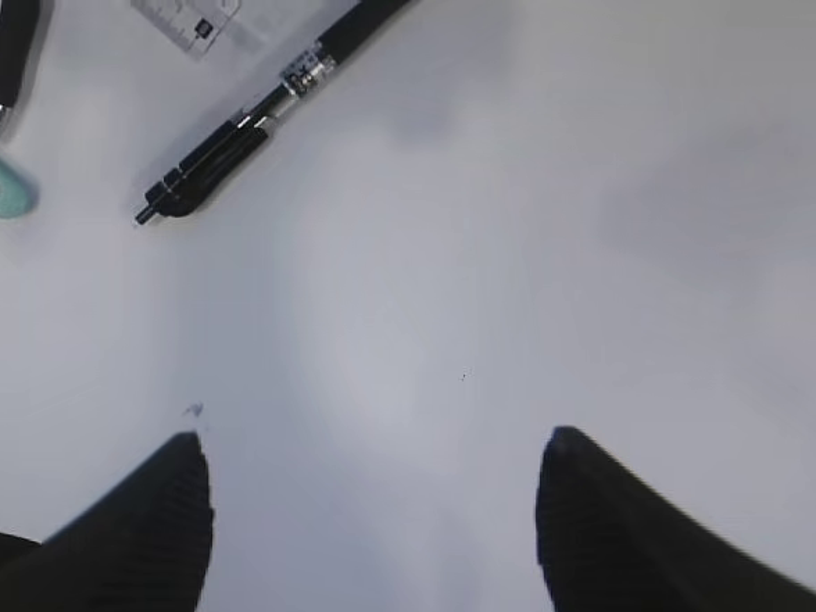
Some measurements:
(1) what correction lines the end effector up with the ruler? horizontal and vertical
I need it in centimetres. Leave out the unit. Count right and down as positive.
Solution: (-5.7, -6.5)
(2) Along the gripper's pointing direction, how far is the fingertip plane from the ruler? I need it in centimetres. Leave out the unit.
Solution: 14.9
